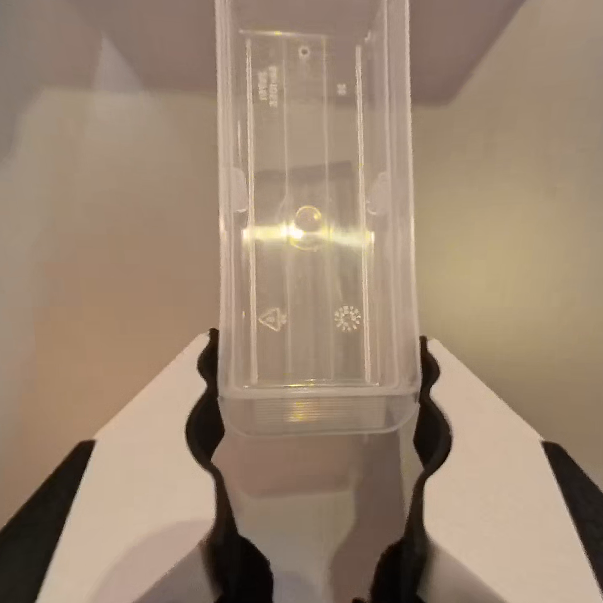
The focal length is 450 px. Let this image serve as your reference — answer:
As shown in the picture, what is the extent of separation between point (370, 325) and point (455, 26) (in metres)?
0.175

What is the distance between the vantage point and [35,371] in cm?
23.8

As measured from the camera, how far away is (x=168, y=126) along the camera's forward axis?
0.261 meters

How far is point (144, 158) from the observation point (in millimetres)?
258

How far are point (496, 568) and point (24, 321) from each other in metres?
0.257

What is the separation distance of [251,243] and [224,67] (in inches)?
2.24

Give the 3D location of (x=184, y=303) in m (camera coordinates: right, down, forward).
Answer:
(-0.058, 0.004, 0.233)

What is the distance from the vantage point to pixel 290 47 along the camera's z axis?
0.586 ft

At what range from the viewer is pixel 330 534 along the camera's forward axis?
18.8cm

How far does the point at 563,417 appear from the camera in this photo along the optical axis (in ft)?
0.603

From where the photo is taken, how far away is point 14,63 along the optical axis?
290mm

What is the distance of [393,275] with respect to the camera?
0.142 metres

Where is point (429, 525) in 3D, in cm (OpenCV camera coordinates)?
(2.1, 3.7, 6.7)
